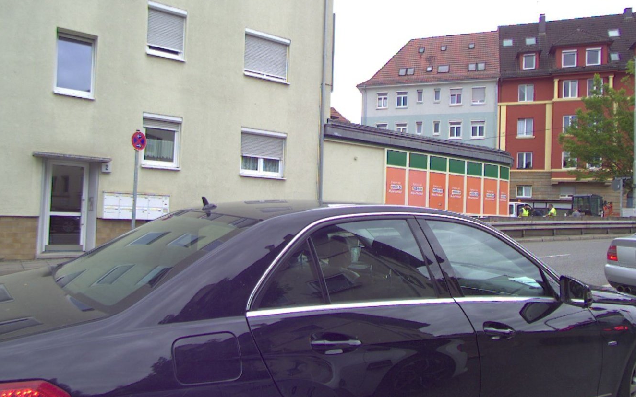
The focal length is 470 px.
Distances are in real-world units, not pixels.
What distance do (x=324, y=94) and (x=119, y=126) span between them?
689 cm

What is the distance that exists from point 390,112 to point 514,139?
42.0ft

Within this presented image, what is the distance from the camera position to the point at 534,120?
49.1 meters

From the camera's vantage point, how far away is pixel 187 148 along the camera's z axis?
12956 millimetres

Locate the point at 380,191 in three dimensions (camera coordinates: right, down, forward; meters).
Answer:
(2.26, -0.24, 17.55)

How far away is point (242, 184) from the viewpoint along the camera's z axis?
1401cm

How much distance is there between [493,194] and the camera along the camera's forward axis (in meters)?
21.7

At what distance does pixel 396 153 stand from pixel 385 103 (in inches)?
1448

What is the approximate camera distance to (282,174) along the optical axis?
14.8m

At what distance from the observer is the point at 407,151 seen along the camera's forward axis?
18.4 m

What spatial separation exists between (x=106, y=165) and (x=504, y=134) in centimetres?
4567

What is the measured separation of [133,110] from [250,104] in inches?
140

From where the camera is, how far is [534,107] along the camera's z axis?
161ft

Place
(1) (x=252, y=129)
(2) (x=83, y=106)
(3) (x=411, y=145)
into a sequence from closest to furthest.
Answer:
(2) (x=83, y=106) < (1) (x=252, y=129) < (3) (x=411, y=145)

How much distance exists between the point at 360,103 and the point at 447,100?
30.3 feet

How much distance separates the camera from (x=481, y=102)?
165 feet

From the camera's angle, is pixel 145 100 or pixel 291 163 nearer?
pixel 145 100

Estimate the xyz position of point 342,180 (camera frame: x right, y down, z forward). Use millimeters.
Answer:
(825, -593, 16455)

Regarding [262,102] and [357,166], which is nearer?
[262,102]

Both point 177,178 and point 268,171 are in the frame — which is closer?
point 177,178

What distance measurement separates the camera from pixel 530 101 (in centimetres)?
4928

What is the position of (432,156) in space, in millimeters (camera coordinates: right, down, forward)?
(4547, -1608, 19276)

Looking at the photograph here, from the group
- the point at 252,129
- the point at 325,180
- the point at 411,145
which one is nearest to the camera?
the point at 252,129
